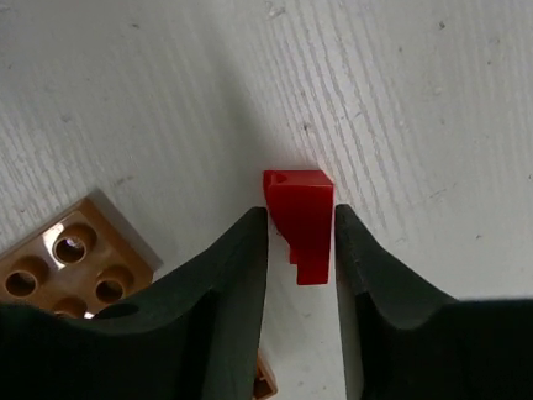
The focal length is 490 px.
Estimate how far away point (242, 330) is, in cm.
10.0
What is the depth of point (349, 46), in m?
0.147
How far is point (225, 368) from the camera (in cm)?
8.3
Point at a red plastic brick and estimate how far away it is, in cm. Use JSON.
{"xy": [300, 196], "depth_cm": 14.1}
